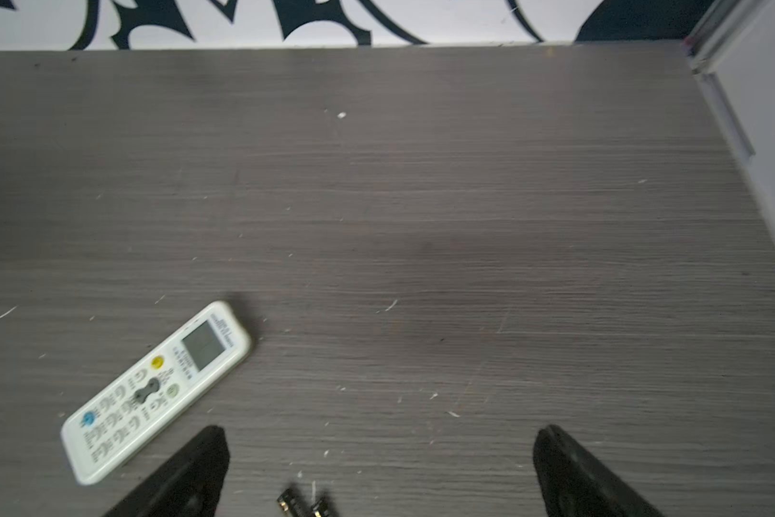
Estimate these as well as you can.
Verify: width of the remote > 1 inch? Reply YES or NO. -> YES
